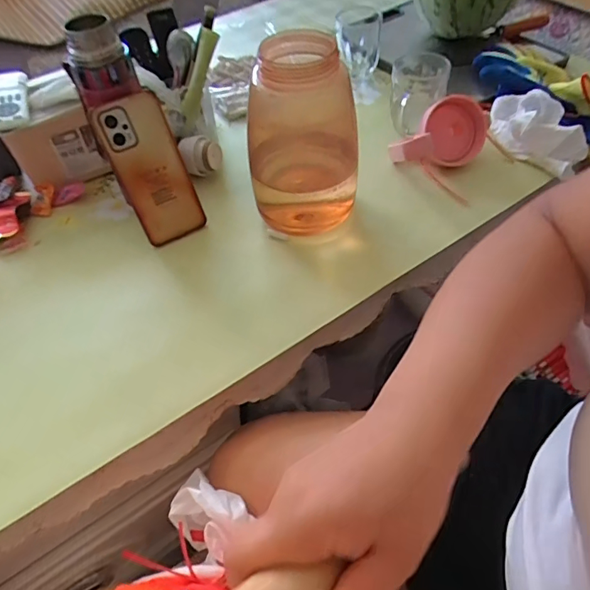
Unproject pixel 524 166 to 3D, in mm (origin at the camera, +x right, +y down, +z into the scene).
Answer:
(314, -176, 634)

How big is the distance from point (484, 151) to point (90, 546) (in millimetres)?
711

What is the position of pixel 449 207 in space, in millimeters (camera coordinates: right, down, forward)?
(196, -112, 590)

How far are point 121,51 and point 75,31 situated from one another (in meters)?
0.046

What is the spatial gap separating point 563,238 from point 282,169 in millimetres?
331

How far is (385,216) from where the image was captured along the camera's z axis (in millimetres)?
564

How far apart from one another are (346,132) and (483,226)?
20.6 cm

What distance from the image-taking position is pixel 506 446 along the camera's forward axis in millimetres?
423

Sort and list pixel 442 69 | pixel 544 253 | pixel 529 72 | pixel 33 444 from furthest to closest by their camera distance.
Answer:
pixel 529 72 > pixel 442 69 > pixel 33 444 > pixel 544 253

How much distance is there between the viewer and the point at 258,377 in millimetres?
474

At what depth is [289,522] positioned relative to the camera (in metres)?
0.202

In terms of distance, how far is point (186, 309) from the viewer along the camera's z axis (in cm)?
50.3

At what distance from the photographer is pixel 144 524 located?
1.861ft

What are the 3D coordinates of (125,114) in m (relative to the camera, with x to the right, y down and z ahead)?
(-0.185, -0.197, 0.506)

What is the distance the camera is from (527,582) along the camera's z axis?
1.155 ft

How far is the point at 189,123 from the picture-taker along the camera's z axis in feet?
2.120

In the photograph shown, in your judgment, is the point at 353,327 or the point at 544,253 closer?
the point at 544,253

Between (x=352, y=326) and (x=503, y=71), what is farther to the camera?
(x=503, y=71)

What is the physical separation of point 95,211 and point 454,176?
487mm

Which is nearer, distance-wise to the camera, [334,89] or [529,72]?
[334,89]

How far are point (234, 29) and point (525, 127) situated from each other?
556 mm

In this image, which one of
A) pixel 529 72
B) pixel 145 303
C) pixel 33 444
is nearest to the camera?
pixel 33 444

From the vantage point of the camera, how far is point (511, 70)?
0.716 meters
